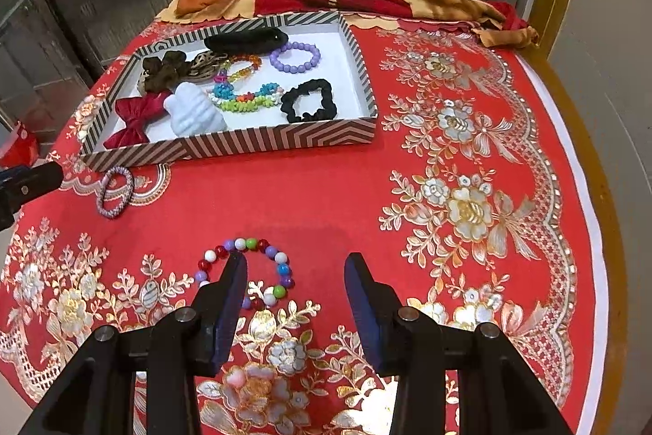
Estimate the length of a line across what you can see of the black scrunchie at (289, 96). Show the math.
True size ≈ 5.4 cm
Edge pixels: (281, 103), (332, 98)
Size in pixels = √((332 - 281)² + (103 - 98)²) = 51 px
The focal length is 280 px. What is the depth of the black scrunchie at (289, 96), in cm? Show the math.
Distance = focal length · true size / size in pixels = 280 · 5.4 / 51 = 29.6 cm
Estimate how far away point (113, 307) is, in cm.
20.3
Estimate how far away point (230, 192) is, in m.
0.25
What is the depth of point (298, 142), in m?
0.26
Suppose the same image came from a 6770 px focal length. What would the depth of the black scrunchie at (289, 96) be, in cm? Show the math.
Distance = focal length · true size / size in pixels = 6770 · 5.4 / 51 = 716.8 cm
